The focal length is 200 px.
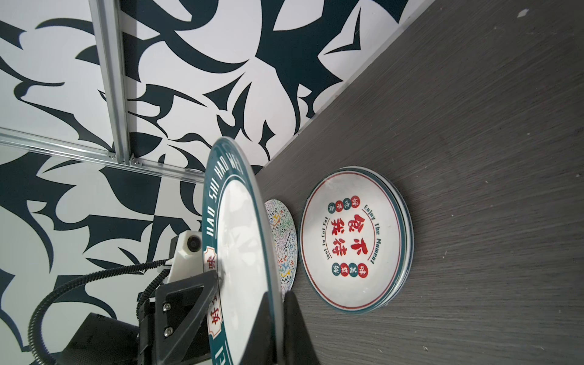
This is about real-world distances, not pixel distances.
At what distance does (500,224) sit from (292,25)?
38.3cm

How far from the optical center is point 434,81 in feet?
0.892

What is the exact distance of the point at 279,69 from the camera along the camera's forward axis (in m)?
0.420

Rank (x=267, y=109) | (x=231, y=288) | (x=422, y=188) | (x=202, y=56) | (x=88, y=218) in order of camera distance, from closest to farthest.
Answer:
1. (x=231, y=288)
2. (x=422, y=188)
3. (x=202, y=56)
4. (x=267, y=109)
5. (x=88, y=218)

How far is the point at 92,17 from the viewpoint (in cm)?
30.1

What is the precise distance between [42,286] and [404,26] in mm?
906

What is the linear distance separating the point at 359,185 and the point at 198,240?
0.250 m

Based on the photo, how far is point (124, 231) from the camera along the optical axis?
59.5cm

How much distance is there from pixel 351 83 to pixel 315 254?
317 mm

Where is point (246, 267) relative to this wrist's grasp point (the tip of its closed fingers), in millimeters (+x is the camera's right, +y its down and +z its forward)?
(-23, 7, 58)

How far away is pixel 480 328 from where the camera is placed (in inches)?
7.76

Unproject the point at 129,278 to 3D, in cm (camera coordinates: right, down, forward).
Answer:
(-41.2, 24.1, 56.3)

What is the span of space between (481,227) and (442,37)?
23.4cm

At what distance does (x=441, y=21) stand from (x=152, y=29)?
0.443 m

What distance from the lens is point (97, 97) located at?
452mm

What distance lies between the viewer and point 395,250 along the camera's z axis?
252 mm

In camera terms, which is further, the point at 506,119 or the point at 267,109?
the point at 267,109

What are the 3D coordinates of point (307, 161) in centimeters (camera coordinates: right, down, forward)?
(6.6, -5.2, 48.6)

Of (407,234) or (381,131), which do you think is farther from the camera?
(381,131)

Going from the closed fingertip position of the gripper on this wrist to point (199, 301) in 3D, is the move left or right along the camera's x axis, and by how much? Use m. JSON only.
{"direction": "left", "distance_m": 0.072}

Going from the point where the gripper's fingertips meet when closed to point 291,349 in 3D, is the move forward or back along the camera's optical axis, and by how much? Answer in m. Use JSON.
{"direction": "back", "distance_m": 0.034}

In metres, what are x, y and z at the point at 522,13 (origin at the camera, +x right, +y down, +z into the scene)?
(0.250, -0.165, 0.211)

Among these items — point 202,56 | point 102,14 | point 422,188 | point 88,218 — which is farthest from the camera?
point 88,218

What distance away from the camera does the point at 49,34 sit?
34.1 centimetres

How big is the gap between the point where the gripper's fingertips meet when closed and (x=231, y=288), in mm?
94

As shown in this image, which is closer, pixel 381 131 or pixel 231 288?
pixel 231 288

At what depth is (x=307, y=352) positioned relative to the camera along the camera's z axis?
0.060m
